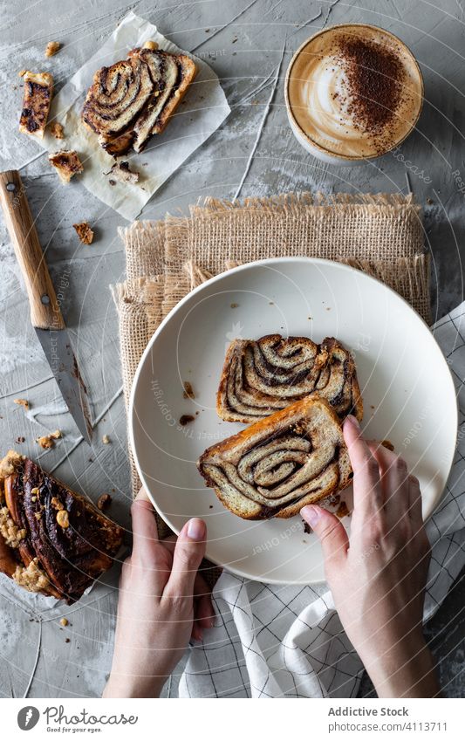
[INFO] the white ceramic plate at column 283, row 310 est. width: 231 millimetres
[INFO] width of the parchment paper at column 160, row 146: 127 millimetres
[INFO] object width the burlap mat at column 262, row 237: 231 millimetres
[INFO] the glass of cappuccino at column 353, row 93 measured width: 99 millimetres
